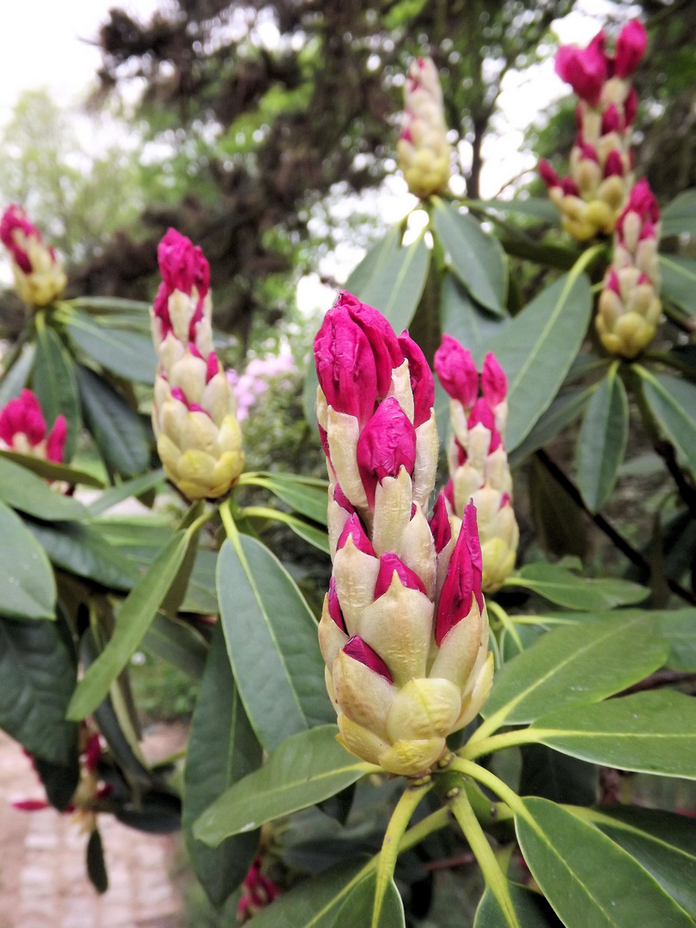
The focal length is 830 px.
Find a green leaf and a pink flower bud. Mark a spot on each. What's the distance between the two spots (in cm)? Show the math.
Green leaf: pixel (217, 773), depth ≈ 25.0 cm
Pink flower bud: pixel (385, 447), depth ≈ 16.3 cm
Difference across the image ≈ 10.7 cm
Depth difference = 25.0 - 16.3 = 8.7 cm
Straight-line distance = sqrt(difference across the image^2 + depth difference^2) = sqrt(10.7^2 + 8.7^2) = 13.8 cm
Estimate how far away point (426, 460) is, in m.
0.17
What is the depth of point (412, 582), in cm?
16.4
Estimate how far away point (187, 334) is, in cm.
26.8
